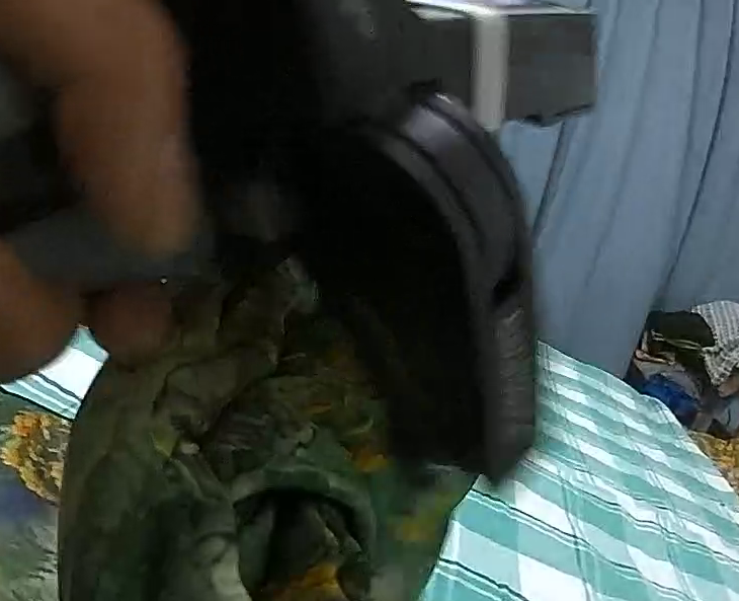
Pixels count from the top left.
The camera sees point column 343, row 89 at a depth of 6.7 centimetres.
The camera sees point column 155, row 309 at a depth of 8.8 centimetres.
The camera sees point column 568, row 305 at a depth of 233.9 centimetres.
